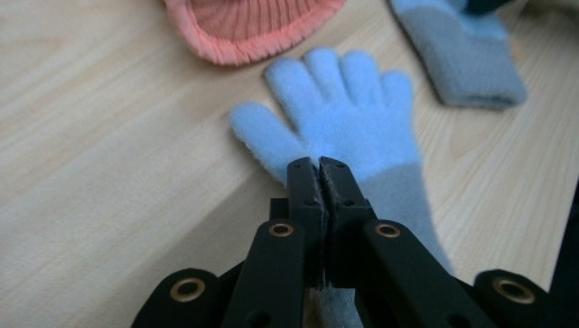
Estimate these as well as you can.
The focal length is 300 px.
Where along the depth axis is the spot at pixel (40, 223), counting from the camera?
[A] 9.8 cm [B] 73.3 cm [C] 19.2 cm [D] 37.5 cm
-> A
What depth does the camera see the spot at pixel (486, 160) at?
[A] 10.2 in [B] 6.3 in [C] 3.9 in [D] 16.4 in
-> B
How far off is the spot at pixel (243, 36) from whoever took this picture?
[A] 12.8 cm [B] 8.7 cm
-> A
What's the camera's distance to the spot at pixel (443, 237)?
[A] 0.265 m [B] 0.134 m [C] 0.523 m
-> B
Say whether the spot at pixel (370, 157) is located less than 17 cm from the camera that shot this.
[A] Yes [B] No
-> A
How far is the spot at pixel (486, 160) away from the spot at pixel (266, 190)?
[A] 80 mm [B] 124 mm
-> B
